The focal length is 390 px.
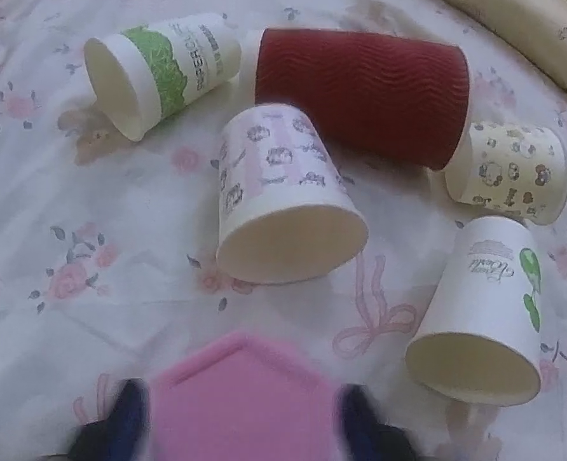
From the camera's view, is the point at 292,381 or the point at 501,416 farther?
the point at 501,416

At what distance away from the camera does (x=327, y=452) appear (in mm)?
87

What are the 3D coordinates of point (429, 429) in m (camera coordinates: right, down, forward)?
(0.081, 0.101, 0.178)

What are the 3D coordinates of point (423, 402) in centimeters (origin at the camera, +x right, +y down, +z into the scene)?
(7.7, 8.8, 18.5)

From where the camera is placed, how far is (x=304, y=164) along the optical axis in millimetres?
167

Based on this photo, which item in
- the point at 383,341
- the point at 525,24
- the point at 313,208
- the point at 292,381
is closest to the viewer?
the point at 292,381

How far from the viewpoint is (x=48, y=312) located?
6.96 inches

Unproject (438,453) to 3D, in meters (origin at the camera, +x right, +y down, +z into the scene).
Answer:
(0.086, 0.114, 0.172)

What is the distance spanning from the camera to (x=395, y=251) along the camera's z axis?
22.0 cm

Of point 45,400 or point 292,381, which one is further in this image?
point 45,400

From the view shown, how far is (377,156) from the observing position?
0.25m

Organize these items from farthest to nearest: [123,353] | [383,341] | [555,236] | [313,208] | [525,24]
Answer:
[525,24], [555,236], [383,341], [123,353], [313,208]

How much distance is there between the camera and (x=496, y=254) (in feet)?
0.56

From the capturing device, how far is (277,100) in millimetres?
207

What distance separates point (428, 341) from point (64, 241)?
0.642 ft

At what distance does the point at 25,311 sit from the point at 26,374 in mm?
35

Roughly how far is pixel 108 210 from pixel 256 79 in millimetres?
111

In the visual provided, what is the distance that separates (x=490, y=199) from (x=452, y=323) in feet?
0.36

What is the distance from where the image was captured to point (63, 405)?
0.16m

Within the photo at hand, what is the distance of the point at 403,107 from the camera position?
197 mm

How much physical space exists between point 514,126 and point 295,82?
0.14 metres

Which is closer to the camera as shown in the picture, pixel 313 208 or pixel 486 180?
pixel 313 208

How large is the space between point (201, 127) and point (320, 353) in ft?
0.51
